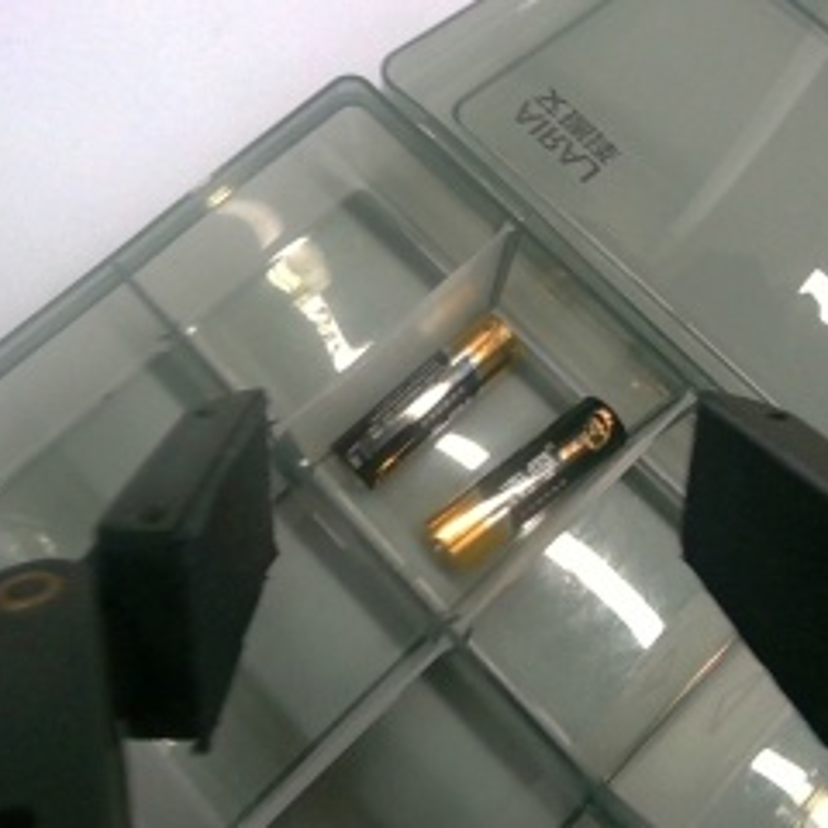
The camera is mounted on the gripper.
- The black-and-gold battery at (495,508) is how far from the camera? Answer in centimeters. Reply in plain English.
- The black-and-gold battery at (495,508) has a depth from the camera of 16.2 centimeters.
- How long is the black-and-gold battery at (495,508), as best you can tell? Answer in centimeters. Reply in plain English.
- At its longest, the black-and-gold battery at (495,508) measures roughly 4.9 centimeters.
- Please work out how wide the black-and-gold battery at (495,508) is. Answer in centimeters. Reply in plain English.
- Width-wise, the black-and-gold battery at (495,508) comes in at 1.2 centimeters.
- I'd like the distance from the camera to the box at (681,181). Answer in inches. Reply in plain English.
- In this image, the depth of the box at (681,181) is roughly 7.6 inches.
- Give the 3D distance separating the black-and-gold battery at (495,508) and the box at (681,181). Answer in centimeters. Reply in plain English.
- From the black-and-gold battery at (495,508) to the box at (681,181) it is 10.1 centimeters.
